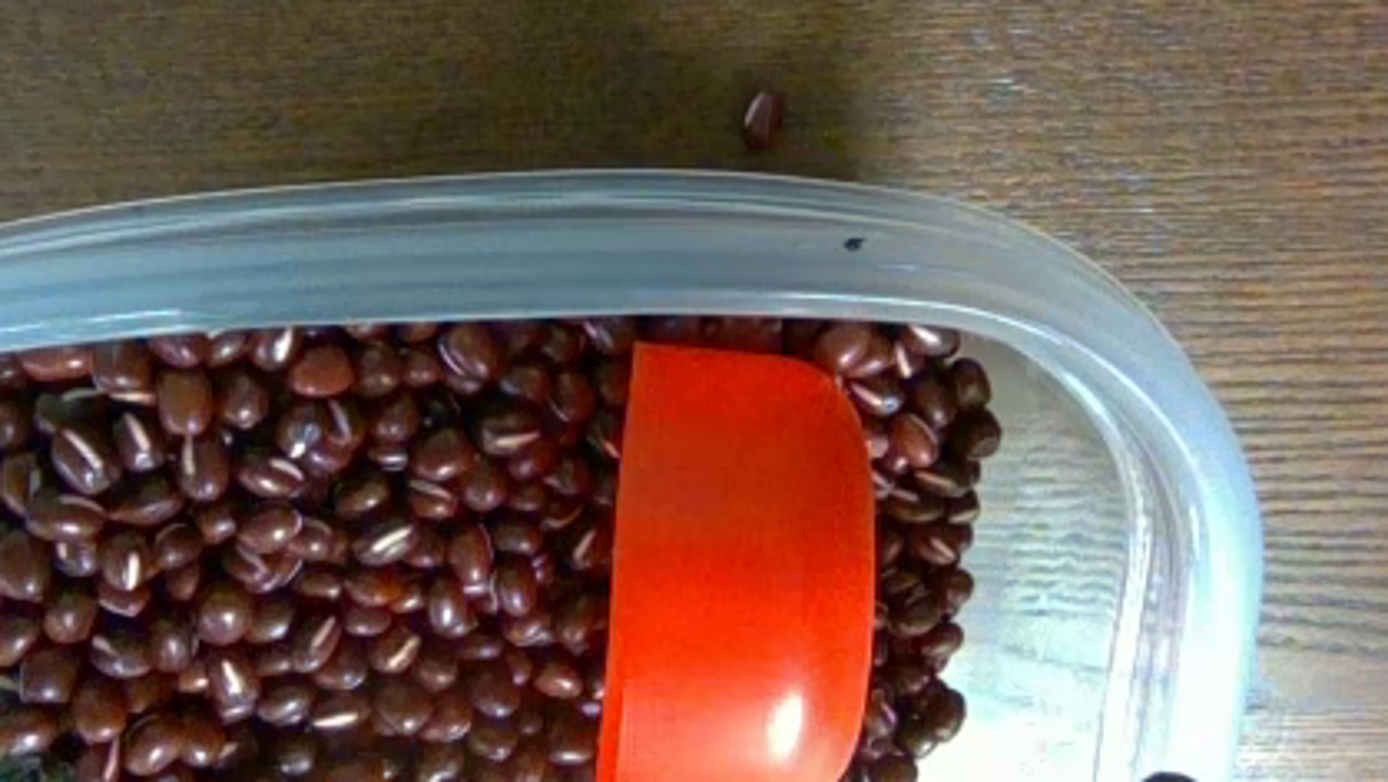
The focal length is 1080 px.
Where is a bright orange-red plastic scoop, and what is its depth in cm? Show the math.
Position in the image: (743, 495)
Endpoints: (607, 683), (864, 706)
Span in pixels = √((864 − 607)² + (706 − 683)²) = 258 px
Real span ≈ 2.8 cm
Depth = focal length × real span ÷ span in pixels = 1080 × 2.8 ÷ 258 = 11.7 cm
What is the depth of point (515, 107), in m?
0.162
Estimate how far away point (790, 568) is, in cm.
11.2
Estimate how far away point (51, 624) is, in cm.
12.1
